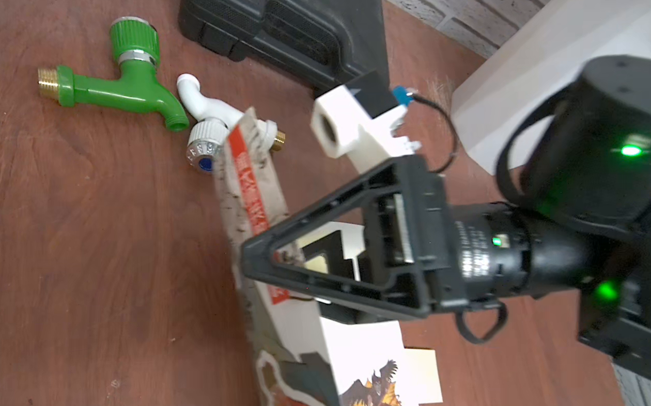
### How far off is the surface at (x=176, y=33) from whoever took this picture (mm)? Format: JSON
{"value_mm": 344}

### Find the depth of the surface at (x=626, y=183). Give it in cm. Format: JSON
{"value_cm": 17.5}

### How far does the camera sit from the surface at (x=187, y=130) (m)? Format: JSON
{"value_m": 0.312}

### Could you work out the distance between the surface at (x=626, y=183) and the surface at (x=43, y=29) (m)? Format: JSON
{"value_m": 0.398}

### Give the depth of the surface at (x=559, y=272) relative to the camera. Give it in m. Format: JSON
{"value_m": 0.200}

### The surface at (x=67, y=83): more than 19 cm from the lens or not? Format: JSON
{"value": true}

